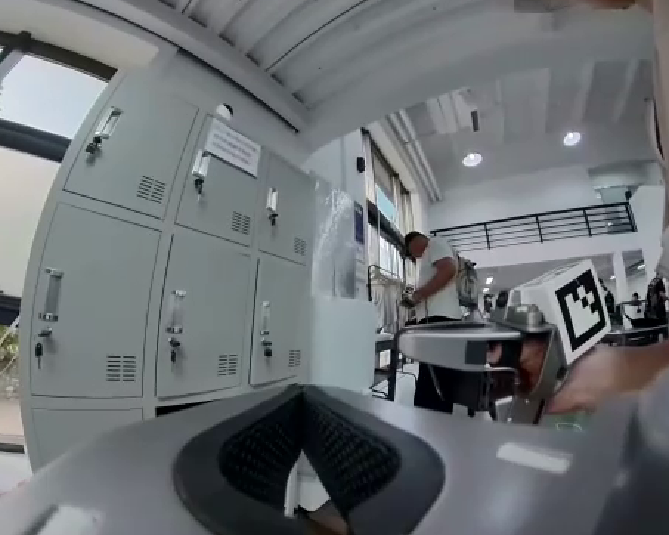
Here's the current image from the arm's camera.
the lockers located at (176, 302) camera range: 0.5 m
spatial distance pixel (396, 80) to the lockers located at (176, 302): 1.9 m
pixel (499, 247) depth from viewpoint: 6.3 m
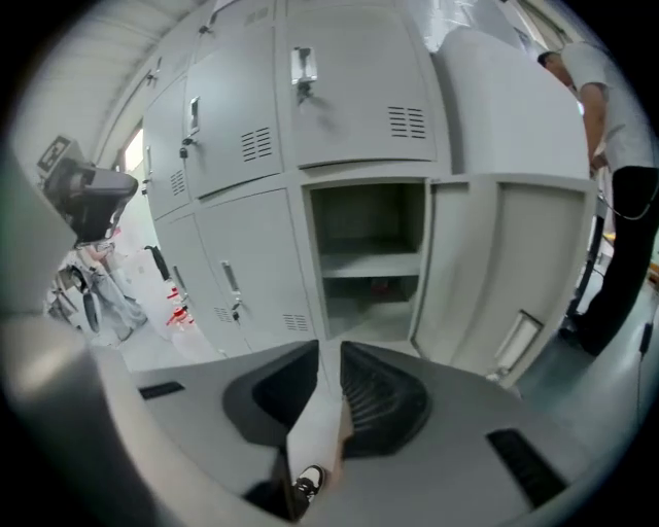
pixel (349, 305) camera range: 0.6 m
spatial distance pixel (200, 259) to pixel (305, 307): 0.4 m
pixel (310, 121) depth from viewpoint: 0.2 m
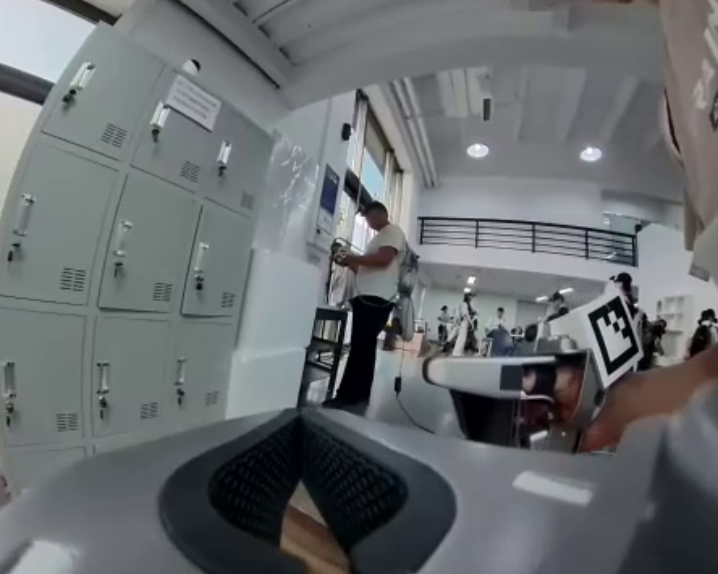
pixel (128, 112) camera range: 0.4 m
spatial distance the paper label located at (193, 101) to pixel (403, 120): 5.9 m
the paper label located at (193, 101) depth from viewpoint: 0.6 m
